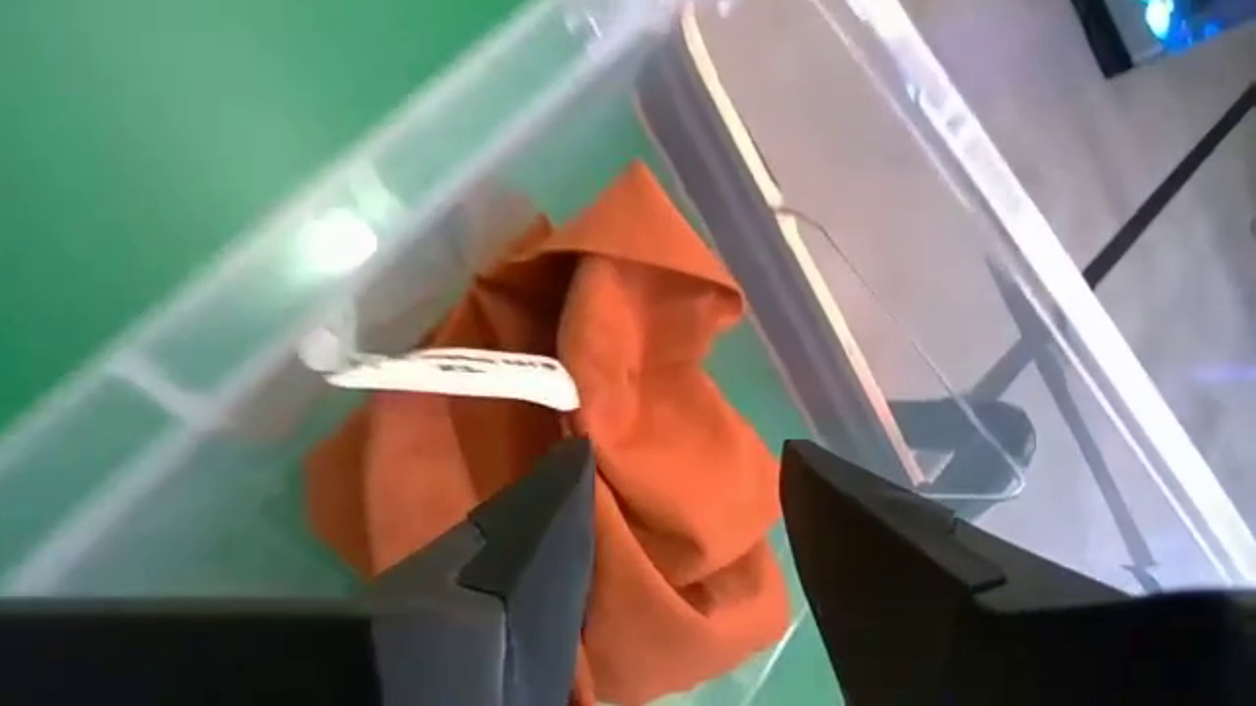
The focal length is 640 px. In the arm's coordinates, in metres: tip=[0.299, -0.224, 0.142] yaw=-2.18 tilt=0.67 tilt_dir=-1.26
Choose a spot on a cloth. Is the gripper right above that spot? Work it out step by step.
Cloth: at (609, 295)
Spot straight below the gripper: (488, 458)
Gap right in the image ≈ 0.017 m
Gap up in the image ≈ 0.049 m
Image right, in the arm's axes = (cos(yaw), sin(yaw)) = (cos(-2.18), sin(-2.18)) = (-0.572, -0.820)
Image up, in the arm's axes = (-sin(yaw), cos(yaw)) = (0.820, -0.572)
Move = gap right × image right + gap up × image up = 0.017 × (-0.572, -0.820) + 0.049 × (0.820, -0.572) = (0.030, -0.042) m
Target = tip + move = (0.299, -0.224) + (0.030, -0.042) = (0.329, -0.266) m
Length of the move = √(0.030² + (-0.042)²) = 0.052 m
Lined up (within 0.02 m)? 0.052 ≥ 0.02, so no
